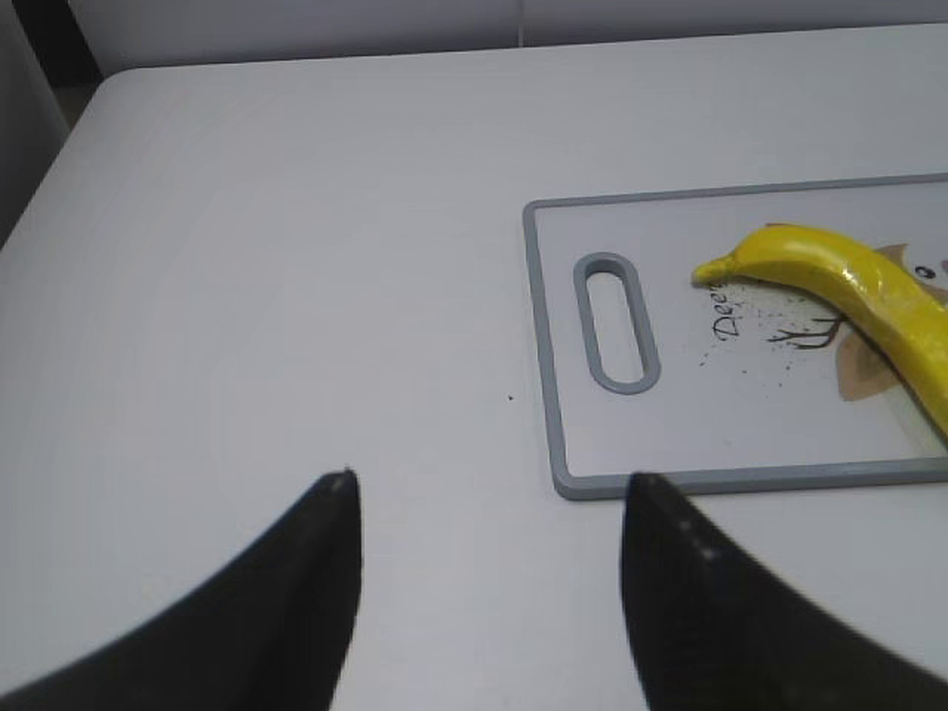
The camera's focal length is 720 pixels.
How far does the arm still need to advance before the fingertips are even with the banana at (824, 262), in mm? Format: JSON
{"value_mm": 307}
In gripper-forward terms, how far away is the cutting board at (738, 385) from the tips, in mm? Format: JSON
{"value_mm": 267}
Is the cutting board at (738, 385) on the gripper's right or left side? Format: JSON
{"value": "right"}
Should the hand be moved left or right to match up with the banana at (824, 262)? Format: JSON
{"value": "right"}
